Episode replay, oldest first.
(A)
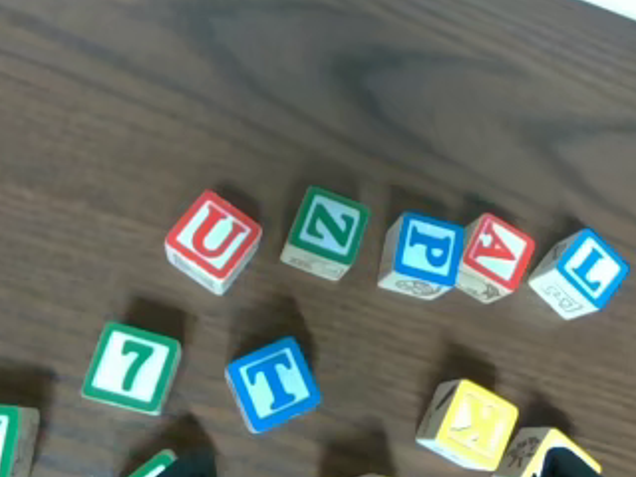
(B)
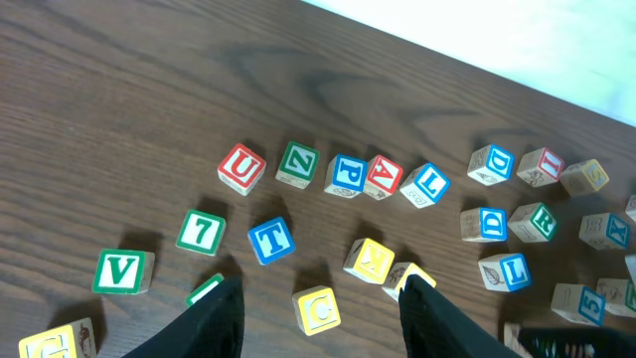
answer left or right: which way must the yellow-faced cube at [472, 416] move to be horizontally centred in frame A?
left
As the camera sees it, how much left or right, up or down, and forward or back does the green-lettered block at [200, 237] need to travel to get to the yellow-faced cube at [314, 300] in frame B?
right by 88mm; down by 51mm; forward by 9mm
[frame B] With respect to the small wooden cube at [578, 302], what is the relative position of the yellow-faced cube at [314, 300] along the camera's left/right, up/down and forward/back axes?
left by 262mm; up by 27mm; back by 62mm
